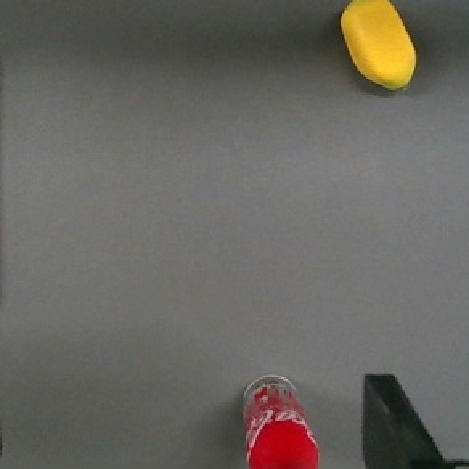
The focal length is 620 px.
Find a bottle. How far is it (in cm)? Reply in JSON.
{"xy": [280, 455], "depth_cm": 41.7}
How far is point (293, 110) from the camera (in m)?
0.56
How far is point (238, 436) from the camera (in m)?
0.55
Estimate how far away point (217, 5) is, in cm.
56.2
